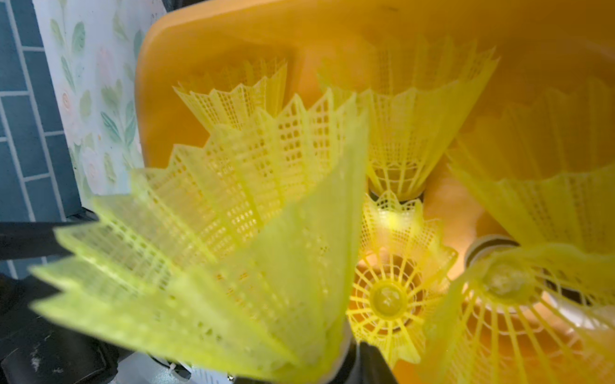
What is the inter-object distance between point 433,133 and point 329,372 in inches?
3.53

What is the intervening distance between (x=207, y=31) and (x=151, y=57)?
0.041 m

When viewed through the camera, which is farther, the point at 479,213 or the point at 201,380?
the point at 201,380

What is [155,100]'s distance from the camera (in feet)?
0.591

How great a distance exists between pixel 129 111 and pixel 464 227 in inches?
13.24

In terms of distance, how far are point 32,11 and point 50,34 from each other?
0.142 m

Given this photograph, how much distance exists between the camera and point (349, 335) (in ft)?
0.274

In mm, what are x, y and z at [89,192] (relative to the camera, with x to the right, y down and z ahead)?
(-326, -1, 467)

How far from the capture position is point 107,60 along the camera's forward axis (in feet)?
1.095

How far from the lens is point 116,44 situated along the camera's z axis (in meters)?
0.314

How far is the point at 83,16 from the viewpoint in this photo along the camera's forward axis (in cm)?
33.9

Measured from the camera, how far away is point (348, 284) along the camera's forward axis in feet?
0.269

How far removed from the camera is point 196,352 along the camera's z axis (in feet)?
0.257

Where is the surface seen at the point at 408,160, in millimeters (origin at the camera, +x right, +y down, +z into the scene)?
(42, -12, 132)

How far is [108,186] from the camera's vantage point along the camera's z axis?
418 mm

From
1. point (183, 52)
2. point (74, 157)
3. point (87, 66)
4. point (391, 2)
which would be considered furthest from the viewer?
point (74, 157)

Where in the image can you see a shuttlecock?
(231, 239)

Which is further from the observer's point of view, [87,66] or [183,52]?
[87,66]
